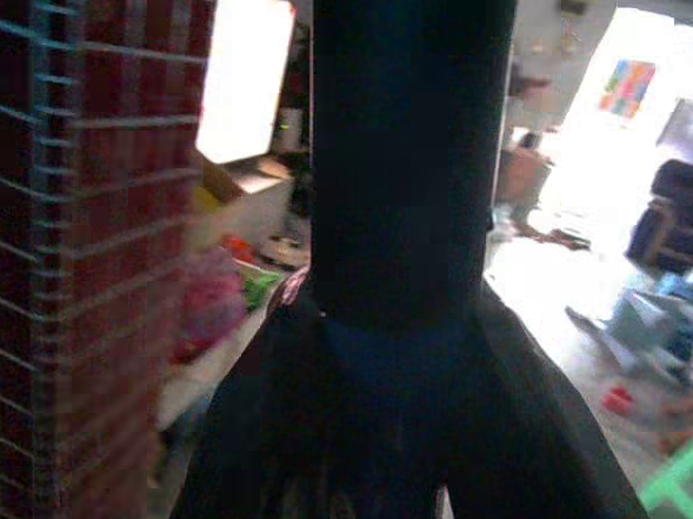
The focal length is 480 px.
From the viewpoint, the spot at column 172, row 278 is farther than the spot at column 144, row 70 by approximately 15.6 cm.
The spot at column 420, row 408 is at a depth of 7.0 cm.
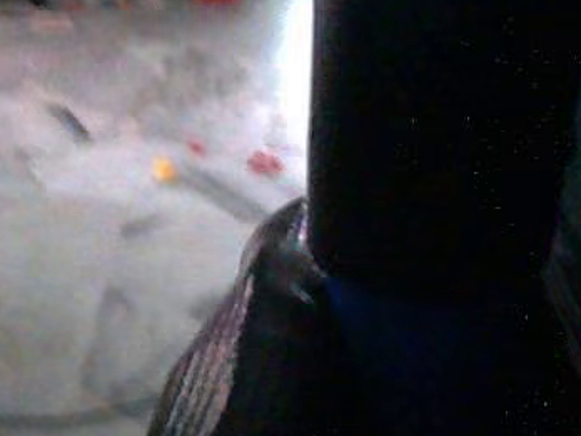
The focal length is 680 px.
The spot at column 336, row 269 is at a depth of 6.4 cm.
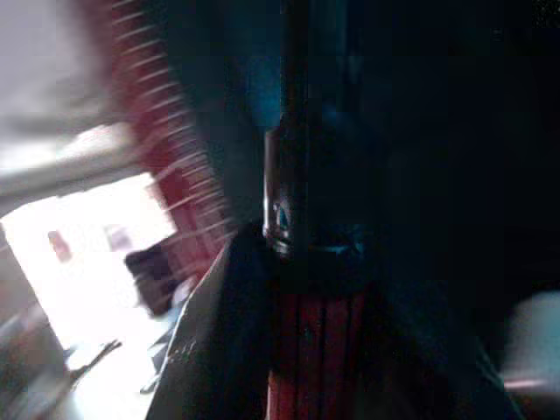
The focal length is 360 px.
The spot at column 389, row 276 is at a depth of 6.4 cm.
